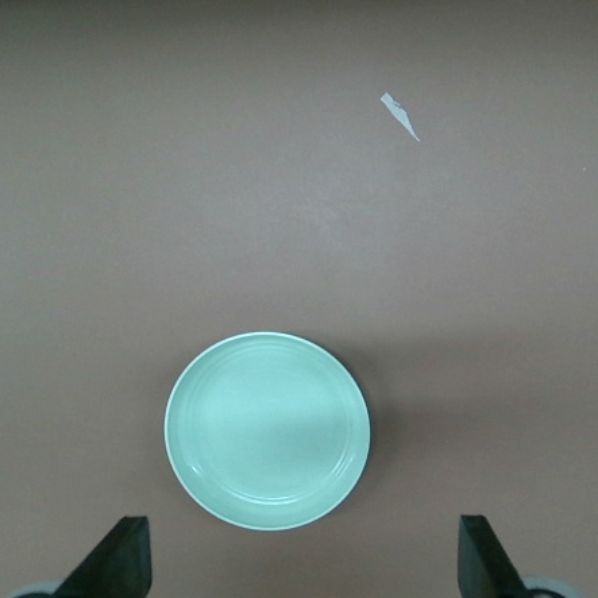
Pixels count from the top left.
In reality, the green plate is 0.196 m wide.
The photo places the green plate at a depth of 0.520 m.
